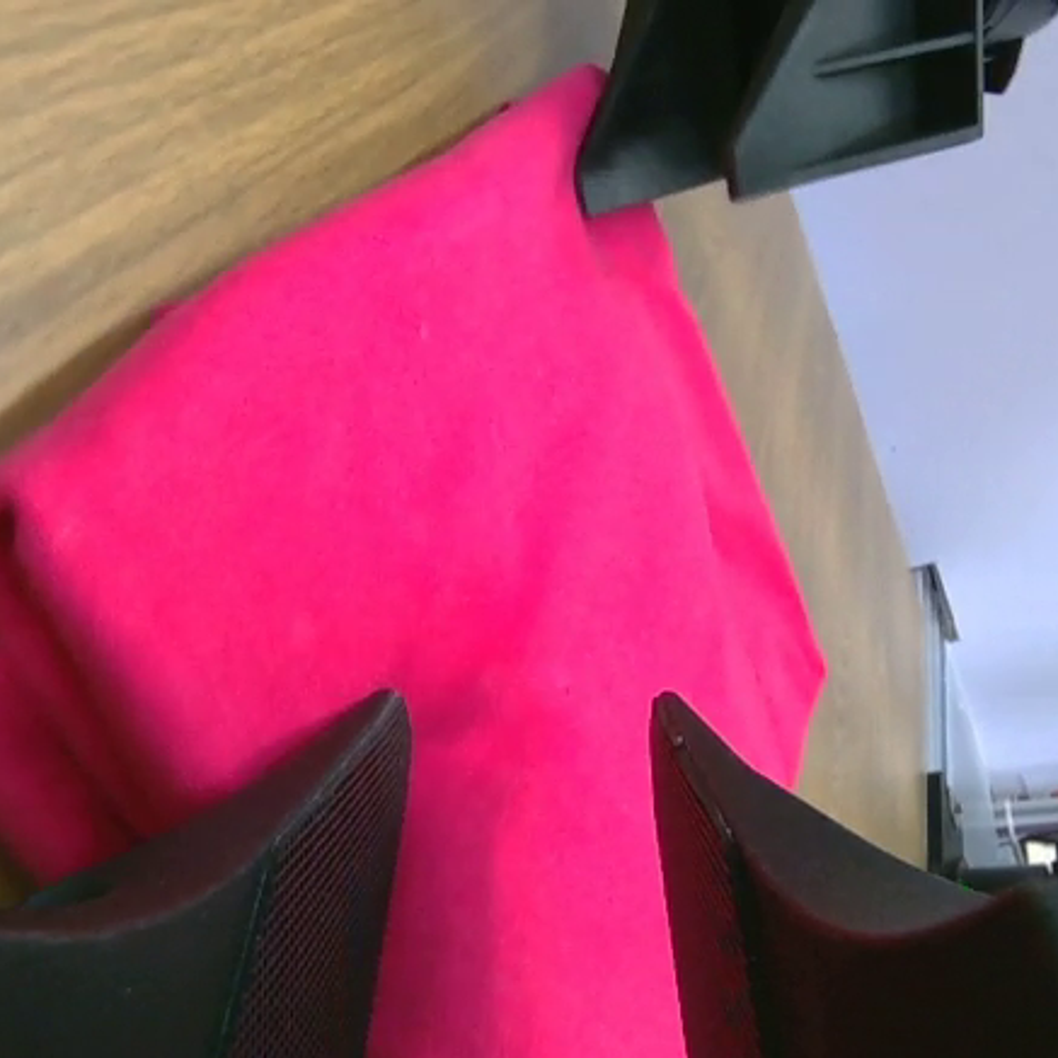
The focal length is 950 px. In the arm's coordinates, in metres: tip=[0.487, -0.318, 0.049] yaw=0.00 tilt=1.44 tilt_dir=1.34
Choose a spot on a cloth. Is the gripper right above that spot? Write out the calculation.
Cloth: at (529, 727)
Spot straight below the gripper: (452, 712)
Gap right in the image ≈ 0.018 m
Gap up in the image ≈ 0.001 m
Image right, in the arm's axes = (cos(yaw), sin(yaw)) = (cos(0.00), sin(0.00)) = (1.000, 0.000)
Image up, in the arm's axes = (-sin(yaw), cos(yaw)) = (0.000, 1.000)
Move = gap right * image right + gap up * image up = 0.018 * (1.000, 0.000) + 0.001 * (0.000, 1.000) = (0.018, 0.001) m
Goal = tip + move = (0.487, -0.318) + (0.018, 0.001) = (0.505, -0.317) m
Length of the move = sqrt(0.018^2 + 0.001^2) = 0.018 m
Lined up (within 0.02 m)? 0.018 < 0.02, so yes
